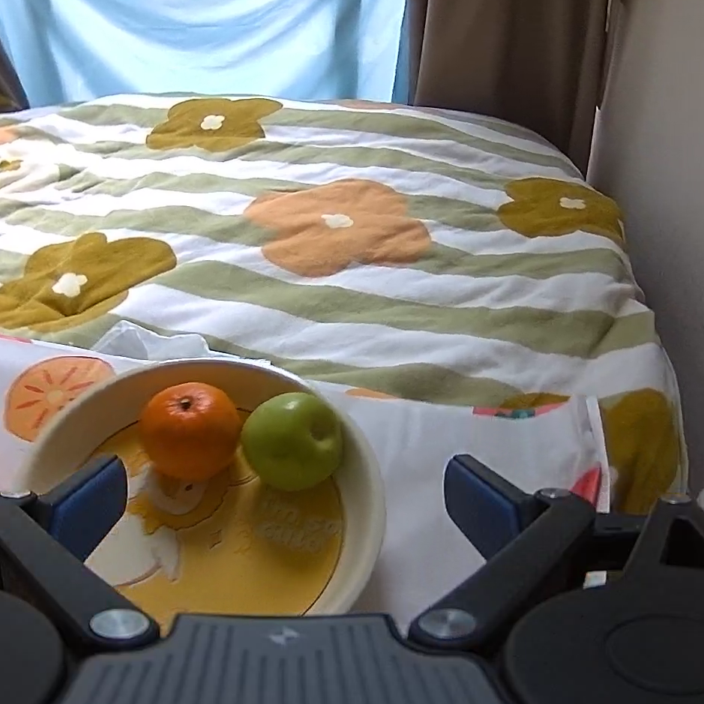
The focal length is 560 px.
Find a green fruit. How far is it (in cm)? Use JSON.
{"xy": [293, 435], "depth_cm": 28.4}
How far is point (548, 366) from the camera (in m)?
0.61
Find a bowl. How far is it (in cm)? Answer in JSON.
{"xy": [268, 530], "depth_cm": 29.1}
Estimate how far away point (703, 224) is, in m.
0.74
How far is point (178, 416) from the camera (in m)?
0.30
